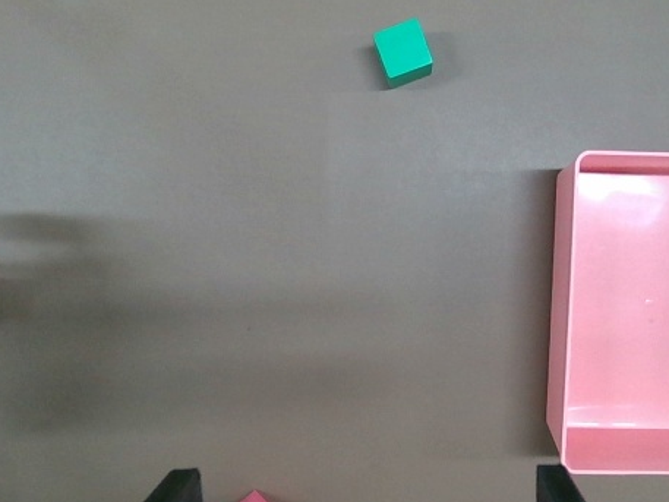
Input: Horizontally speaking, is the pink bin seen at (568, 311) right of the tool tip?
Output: Yes.
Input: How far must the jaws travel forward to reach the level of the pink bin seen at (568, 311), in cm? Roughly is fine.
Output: 40 cm.
